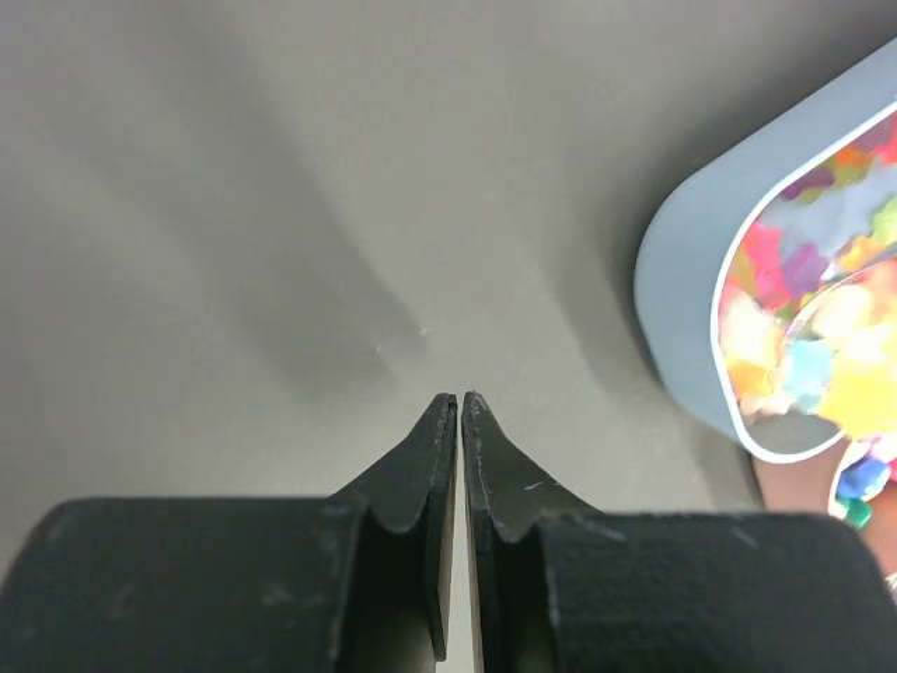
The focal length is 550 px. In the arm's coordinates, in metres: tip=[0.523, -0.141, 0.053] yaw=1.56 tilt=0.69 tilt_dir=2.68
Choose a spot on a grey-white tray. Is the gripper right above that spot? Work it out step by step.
Grey-white tray: at (684, 281)
Where the gripper would land: (431, 377)
Offset right in the image ≈ 0.069 m
Offset up in the image ≈ 0.031 m
Image right, in the arm's axes = (cos(yaw), sin(yaw)) = (cos(1.56), sin(1.56)) = (0.011, 1.000)
Image up, in the arm's axes = (-sin(yaw), cos(yaw)) = (-1.000, 0.011)
Move = offset right × image right + offset up × image up = 0.069 × (0.011, 1.000) + 0.031 × (-1.000, 0.011) = (-0.030, 0.069) m
New position = tip + move = (0.523, -0.141) + (-0.030, 0.069) = (0.493, -0.072) m
Length of the move = √((-0.030)² + 0.069²) = 0.075 m
Lined up (within 0.02 m)? 0.075 ≥ 0.02, so no
